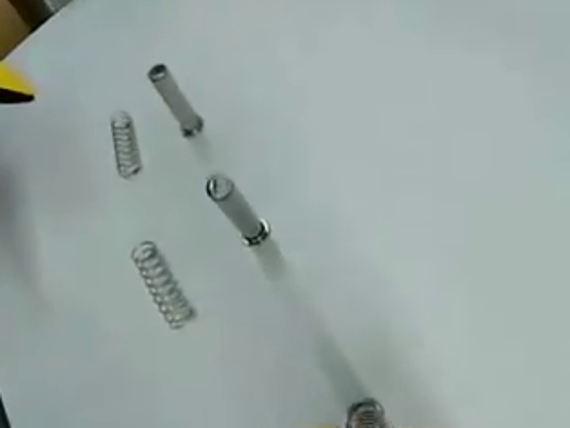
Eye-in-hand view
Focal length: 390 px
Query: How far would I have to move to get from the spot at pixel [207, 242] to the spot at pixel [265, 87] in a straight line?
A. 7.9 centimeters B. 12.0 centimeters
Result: B
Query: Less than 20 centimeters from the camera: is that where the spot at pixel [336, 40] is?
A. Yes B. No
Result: B
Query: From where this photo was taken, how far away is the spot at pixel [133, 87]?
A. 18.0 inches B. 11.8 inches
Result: B
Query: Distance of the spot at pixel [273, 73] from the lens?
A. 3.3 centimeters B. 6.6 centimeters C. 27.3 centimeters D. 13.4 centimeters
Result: C
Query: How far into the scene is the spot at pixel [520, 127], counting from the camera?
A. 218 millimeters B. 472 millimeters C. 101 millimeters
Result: A
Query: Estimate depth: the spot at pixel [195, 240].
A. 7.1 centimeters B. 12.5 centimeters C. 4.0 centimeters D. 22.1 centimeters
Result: D
